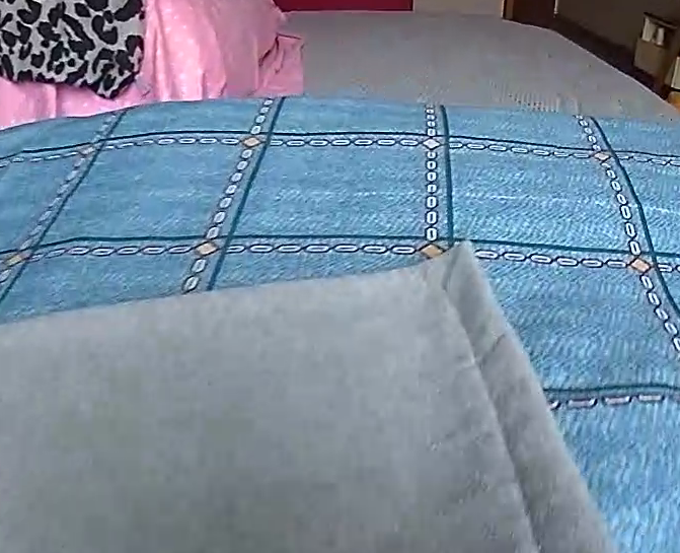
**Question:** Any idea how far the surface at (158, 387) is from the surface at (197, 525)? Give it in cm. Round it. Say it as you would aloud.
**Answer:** Eight centimetres

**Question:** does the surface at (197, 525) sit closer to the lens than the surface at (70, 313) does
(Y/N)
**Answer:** Y

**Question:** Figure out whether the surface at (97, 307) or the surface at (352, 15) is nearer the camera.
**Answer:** The surface at (97, 307)

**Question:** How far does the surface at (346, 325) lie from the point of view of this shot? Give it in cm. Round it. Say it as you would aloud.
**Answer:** Thirty centimetres

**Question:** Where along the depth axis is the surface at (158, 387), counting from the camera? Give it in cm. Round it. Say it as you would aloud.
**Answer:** Twenty-six centimetres

